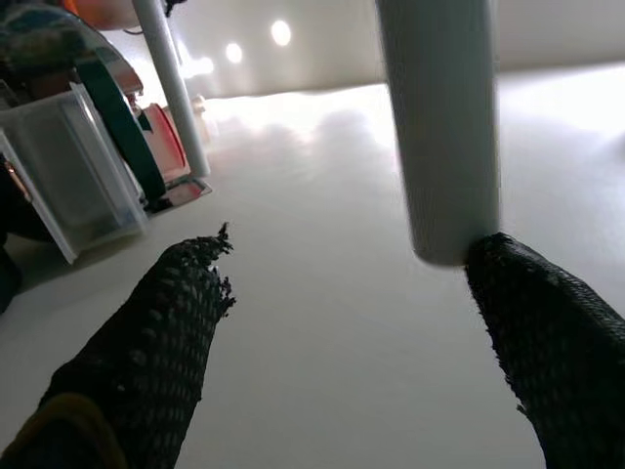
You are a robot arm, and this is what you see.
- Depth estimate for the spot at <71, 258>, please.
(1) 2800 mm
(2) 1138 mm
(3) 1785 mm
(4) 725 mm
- 4
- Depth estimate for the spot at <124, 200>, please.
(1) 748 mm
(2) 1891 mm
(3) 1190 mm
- 1
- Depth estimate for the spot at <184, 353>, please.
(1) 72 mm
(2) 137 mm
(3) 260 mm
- 1
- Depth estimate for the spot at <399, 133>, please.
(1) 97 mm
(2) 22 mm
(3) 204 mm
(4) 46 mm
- 1
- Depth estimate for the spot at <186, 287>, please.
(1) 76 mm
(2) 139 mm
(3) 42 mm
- 1
